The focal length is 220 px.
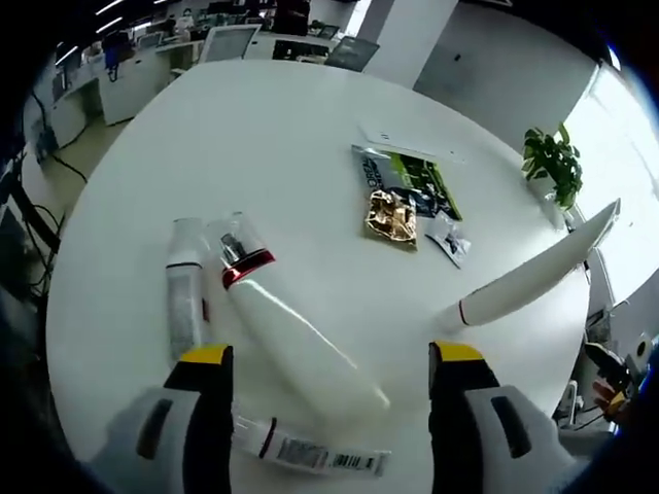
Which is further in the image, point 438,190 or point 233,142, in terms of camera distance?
point 438,190

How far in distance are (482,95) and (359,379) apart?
10.288 ft

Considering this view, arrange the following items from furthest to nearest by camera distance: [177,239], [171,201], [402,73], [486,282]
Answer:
[402,73], [486,282], [171,201], [177,239]

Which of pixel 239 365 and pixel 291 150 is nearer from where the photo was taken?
pixel 239 365

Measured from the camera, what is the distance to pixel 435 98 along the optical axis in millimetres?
2415

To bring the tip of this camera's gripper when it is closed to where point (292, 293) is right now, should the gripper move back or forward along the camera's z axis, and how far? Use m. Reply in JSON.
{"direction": "forward", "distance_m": 0.037}

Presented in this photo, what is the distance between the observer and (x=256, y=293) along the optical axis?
125 mm

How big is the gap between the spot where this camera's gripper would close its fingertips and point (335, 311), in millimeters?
39

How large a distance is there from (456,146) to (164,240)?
619 millimetres

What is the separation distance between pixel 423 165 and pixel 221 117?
1.091 ft

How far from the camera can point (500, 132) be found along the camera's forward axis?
5.544 ft

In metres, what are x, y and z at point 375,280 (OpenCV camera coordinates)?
(0.037, 0.029, 0.187)

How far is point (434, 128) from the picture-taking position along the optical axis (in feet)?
1.575

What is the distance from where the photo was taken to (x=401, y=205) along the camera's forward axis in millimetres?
241

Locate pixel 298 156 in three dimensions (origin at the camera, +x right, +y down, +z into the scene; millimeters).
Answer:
(-44, -110, 248)

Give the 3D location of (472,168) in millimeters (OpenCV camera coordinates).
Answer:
(327, -186, 412)

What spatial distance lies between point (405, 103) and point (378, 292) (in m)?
0.627

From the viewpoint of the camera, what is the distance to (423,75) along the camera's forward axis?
2431 mm

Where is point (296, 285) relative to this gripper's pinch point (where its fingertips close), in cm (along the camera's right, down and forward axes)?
(-2.7, -2.1, 4.1)

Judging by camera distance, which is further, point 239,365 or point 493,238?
point 493,238

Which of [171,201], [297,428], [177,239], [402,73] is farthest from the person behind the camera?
[402,73]

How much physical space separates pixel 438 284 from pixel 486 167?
1.617 feet

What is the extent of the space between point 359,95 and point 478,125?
929 millimetres

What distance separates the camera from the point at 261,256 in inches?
5.14

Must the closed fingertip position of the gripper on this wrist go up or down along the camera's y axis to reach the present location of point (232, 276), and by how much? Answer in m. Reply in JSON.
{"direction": "up", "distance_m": 0.033}

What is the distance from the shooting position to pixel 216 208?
18.2 centimetres

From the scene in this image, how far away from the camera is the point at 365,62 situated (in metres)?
1.307
